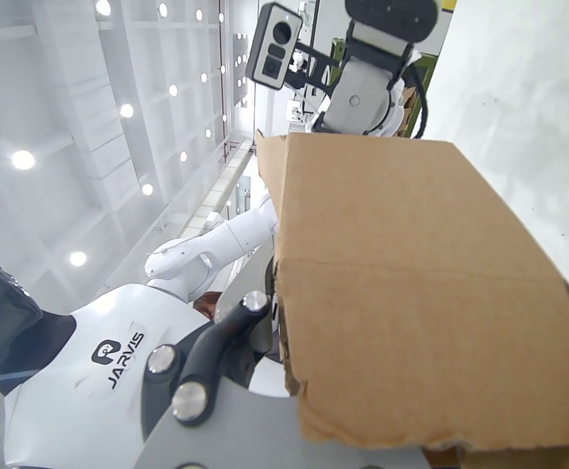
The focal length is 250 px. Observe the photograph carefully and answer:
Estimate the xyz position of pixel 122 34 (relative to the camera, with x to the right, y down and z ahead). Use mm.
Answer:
(-2804, -3448, 3965)

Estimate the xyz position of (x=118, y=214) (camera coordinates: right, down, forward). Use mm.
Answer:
(-3190, -398, 4690)

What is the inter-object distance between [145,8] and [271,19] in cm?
638.1

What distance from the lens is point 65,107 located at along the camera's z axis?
3.63 m

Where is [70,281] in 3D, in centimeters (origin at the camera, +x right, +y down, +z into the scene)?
(-357.1, 77.5, 400.7)

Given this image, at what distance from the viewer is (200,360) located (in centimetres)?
6.5

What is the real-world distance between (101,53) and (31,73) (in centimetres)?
118.5

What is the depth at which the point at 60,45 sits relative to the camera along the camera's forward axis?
10.713 ft

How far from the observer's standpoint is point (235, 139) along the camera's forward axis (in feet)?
24.29

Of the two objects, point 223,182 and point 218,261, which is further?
point 223,182

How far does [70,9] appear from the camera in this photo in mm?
3249

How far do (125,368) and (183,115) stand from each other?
21.979ft

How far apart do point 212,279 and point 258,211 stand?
194 millimetres

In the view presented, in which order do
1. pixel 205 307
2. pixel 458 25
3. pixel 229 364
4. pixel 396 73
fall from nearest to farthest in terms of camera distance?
pixel 229 364, pixel 396 73, pixel 458 25, pixel 205 307

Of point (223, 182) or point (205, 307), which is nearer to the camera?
point (205, 307)

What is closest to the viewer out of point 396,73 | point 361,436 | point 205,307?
point 361,436

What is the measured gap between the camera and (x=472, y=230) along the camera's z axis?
70 mm

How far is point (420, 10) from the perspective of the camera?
12.5 cm

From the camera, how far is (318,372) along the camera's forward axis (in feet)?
0.16

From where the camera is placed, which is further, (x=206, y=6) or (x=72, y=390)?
(x=206, y=6)

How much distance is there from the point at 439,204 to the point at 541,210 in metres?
0.25

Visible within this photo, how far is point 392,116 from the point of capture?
0.26m

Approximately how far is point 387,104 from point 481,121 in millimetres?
205
